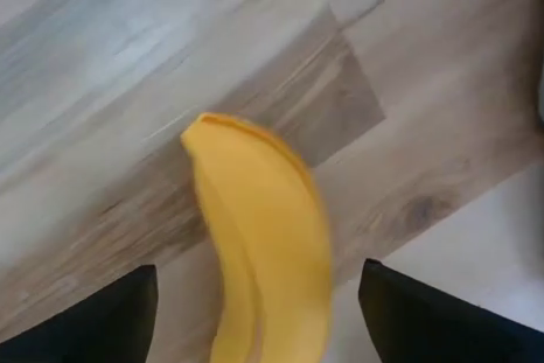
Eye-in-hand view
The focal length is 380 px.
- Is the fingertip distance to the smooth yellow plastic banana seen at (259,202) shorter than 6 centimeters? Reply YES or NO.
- YES.
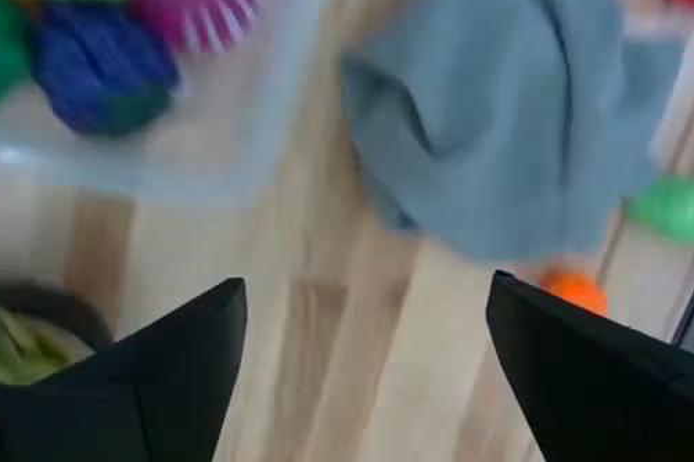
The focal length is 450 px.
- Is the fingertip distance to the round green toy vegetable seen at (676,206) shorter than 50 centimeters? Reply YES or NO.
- YES.
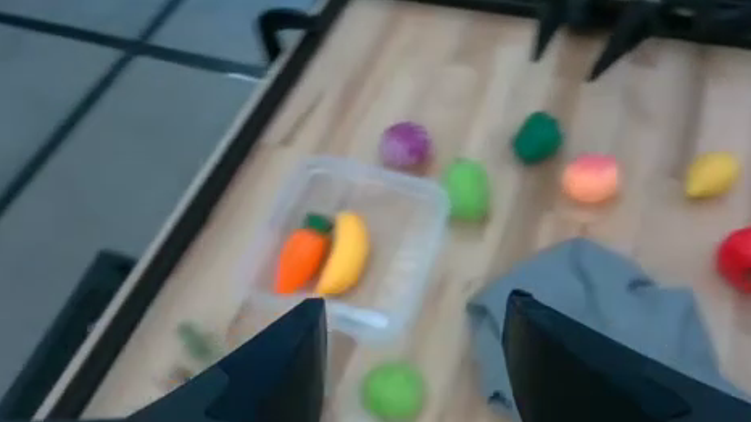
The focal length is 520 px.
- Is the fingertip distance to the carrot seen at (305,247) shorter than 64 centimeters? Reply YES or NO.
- YES.
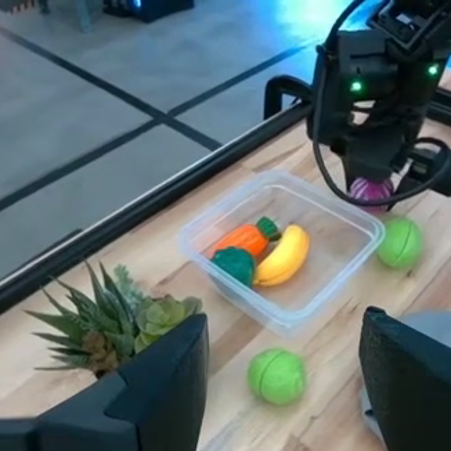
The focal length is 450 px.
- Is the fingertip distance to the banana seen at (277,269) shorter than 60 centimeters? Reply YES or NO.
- YES.
